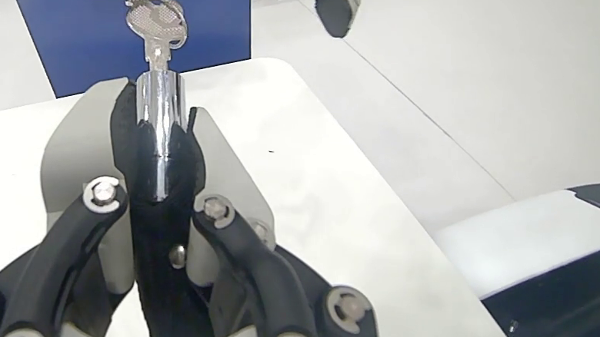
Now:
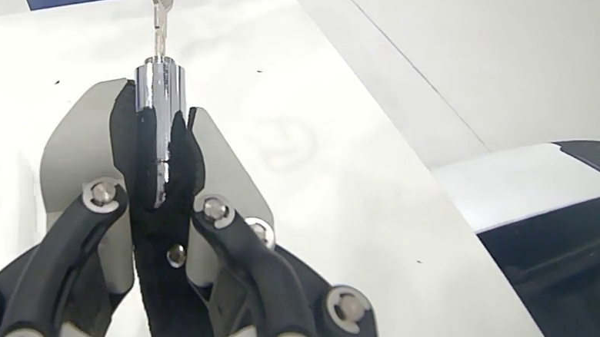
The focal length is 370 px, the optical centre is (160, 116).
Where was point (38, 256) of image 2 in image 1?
on the gripper
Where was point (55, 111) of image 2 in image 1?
hidden
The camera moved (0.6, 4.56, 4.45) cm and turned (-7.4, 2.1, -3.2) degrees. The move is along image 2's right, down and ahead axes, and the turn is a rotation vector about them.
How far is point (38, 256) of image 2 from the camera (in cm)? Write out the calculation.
In image 1: it moves with the camera, so can't triangulate
Depth ~ 7.8 cm
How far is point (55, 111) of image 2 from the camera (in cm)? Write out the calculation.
In image 1: hidden, so can't triangulate
Depth ~ 43.1 cm
